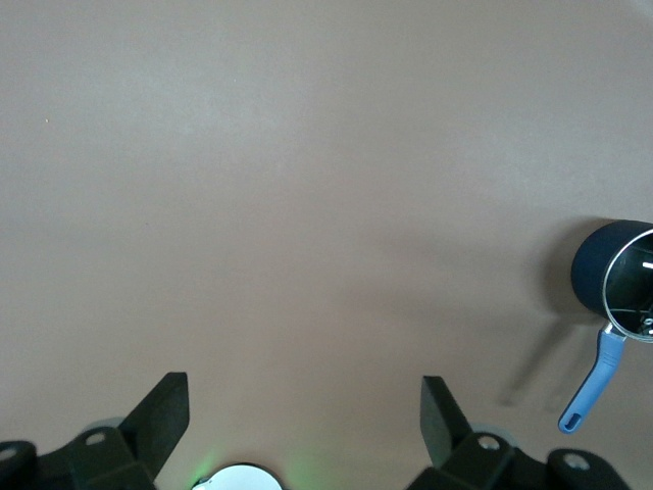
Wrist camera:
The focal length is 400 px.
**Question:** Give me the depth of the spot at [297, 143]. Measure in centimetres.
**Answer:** ~59.5 centimetres.

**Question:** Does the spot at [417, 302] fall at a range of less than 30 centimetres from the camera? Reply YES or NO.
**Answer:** NO.

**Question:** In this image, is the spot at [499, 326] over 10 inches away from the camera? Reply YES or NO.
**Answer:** YES.

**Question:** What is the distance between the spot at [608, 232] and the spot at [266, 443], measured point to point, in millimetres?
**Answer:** ~659 millimetres.

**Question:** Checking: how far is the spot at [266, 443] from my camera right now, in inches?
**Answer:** ~27.4 inches.

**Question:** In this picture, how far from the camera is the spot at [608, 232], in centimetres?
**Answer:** ~59.6 centimetres.

